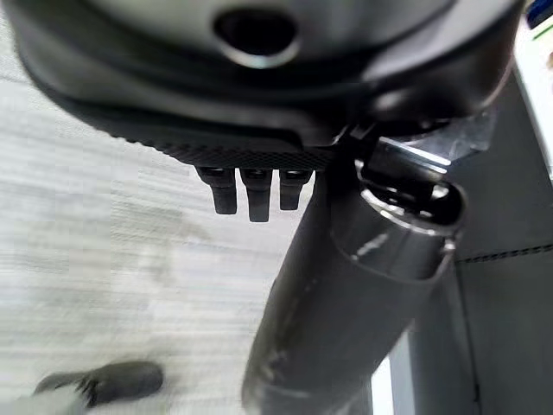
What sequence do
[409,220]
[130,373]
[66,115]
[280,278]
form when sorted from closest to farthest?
[409,220]
[280,278]
[130,373]
[66,115]

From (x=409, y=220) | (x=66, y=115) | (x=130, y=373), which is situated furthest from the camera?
(x=66, y=115)

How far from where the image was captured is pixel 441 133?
0.06 metres

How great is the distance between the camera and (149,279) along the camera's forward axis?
571 mm

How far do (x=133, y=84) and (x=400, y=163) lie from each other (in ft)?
0.20

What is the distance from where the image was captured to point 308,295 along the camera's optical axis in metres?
0.07

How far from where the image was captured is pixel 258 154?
0.241ft

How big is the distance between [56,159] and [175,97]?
694 mm

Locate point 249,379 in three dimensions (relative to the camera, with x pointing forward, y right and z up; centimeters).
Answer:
(10.0, -1.5, -6.0)

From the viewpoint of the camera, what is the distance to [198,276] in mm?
613

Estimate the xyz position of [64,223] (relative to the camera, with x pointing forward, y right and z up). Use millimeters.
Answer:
(534, -455, -10)

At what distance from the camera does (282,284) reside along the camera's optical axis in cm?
8.3

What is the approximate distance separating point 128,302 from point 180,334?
12.6cm

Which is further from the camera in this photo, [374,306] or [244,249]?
[244,249]

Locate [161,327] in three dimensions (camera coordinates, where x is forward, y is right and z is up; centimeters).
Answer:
(55.9, -27.1, -22.9)

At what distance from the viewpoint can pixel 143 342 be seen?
21.25 inches

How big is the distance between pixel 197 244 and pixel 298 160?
60.0 cm

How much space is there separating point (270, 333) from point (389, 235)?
52 mm

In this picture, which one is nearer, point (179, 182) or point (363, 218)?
point (363, 218)

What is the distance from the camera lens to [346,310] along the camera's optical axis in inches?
2.71

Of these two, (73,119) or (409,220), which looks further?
(73,119)

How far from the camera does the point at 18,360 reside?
1.492ft

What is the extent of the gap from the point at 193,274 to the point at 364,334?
1.964ft
